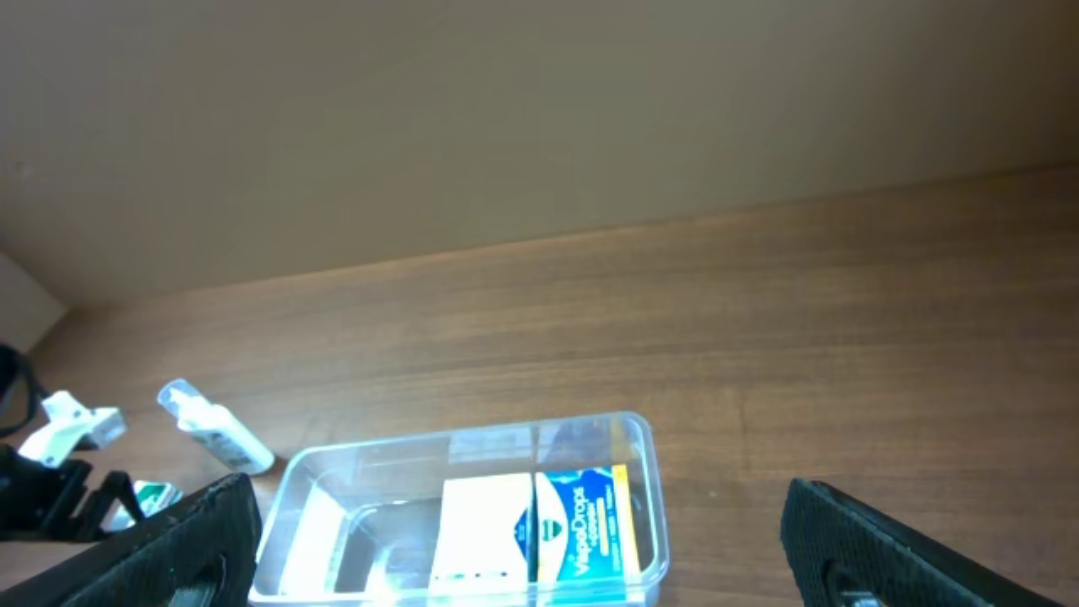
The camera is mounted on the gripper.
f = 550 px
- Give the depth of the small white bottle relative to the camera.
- ~0.548m
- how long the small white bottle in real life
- ~0.139m
